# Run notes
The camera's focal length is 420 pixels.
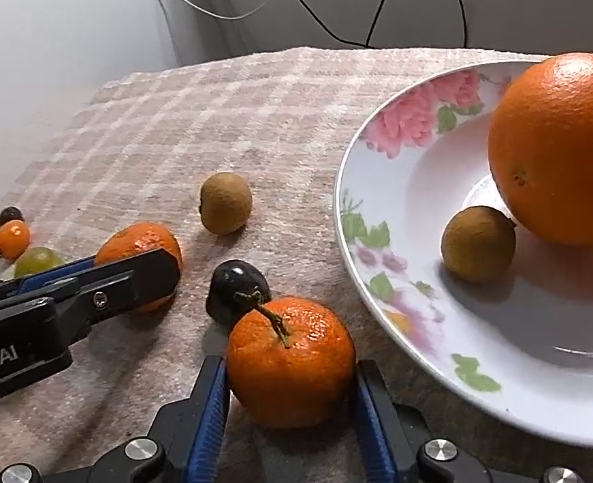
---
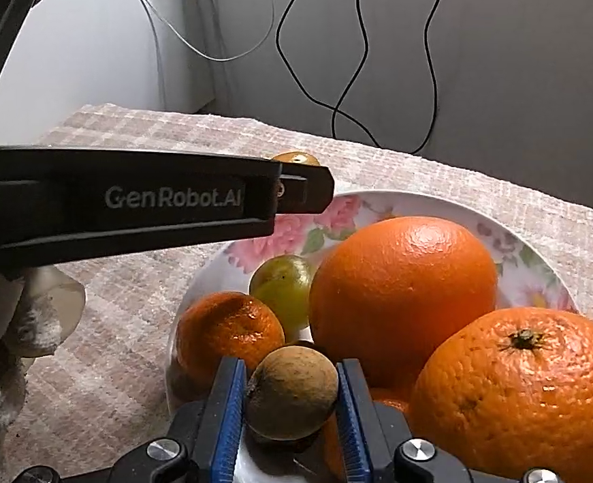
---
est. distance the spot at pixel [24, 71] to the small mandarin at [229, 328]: 438 mm
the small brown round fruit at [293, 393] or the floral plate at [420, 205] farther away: the floral plate
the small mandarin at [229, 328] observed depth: 139 mm
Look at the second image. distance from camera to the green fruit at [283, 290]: 171 mm
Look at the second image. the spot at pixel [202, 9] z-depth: 593 mm
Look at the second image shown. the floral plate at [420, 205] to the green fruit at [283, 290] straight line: 91 mm
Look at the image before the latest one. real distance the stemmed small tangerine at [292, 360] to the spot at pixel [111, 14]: 506 mm
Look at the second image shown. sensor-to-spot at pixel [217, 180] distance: 78 mm
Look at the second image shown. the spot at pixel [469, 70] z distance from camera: 477 mm
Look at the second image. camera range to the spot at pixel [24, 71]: 380 mm
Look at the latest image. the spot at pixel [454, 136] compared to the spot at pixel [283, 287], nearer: the spot at pixel [283, 287]
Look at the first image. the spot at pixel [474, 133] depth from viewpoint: 172 mm
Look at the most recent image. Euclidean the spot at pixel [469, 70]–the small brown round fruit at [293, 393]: 508 mm
